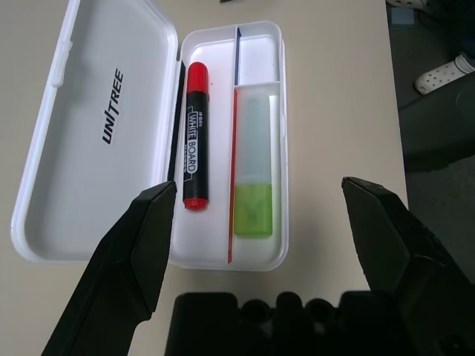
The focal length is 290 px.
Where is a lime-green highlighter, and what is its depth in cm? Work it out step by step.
Location: (253, 173)
Edges: (235, 165), (270, 165)
Span in the image = 270 - 235 = 35 px
Actual span ≈ 2.5 cm
Depth = focal length * actual span / span in the image = 290 * 2.5 / 35 = 20.7 cm
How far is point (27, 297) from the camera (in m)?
0.213
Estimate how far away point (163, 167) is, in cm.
21.6
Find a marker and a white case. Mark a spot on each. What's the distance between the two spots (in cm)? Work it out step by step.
Marker: at (195, 170), depth ≈ 20.8 cm
White case: at (82, 179), depth ≈ 16.4 cm
Gap in the image plane ≈ 5.8 cm
Depth gap = 20.8 - 16.4 = 4.4 cm
Total distance = sqrt(gap in the image plane^2 + depth gap^2) = sqrt(5.8^2 + 4.4^2) = 7.3 cm
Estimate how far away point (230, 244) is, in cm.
19.8
